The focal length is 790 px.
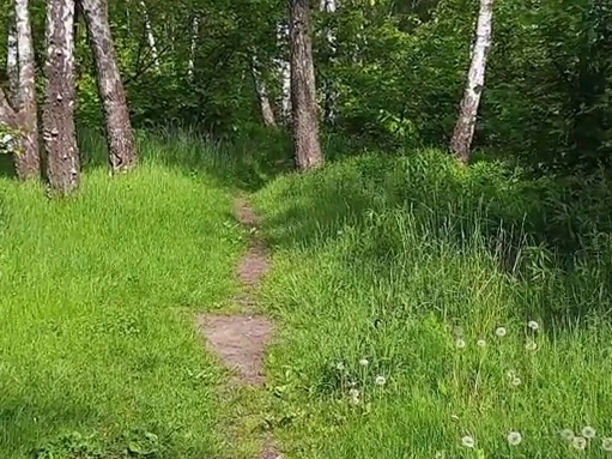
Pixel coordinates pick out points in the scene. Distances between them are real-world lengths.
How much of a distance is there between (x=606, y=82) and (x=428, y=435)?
4.46 metres

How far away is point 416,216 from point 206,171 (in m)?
6.24

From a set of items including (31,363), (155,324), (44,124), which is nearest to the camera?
(31,363)

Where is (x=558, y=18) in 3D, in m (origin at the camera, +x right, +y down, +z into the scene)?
(2.41, -2.01, 7.44)

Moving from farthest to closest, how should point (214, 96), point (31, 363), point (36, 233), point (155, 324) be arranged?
1. point (214, 96)
2. point (36, 233)
3. point (155, 324)
4. point (31, 363)

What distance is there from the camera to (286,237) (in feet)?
28.2

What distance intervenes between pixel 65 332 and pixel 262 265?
9.56 ft

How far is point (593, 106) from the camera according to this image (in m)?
7.04

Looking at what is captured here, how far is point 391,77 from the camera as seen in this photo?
619 inches

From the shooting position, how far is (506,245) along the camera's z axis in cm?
631

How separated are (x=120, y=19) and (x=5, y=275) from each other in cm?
1236

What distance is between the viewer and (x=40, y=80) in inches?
584

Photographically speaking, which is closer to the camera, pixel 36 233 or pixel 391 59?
pixel 36 233

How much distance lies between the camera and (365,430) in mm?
4040

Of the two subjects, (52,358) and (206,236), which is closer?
(52,358)

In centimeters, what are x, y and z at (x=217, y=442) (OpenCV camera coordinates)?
(-47, 114, 427)

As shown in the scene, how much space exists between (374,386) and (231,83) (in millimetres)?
12295

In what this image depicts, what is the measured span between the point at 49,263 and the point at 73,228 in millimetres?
1131

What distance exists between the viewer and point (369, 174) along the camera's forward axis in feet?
34.3

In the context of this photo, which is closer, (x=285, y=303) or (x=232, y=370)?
(x=232, y=370)

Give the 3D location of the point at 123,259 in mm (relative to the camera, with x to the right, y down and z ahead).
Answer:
(-1606, 263, 7098)

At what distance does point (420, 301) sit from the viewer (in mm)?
5532

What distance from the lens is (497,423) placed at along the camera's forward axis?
3792 mm
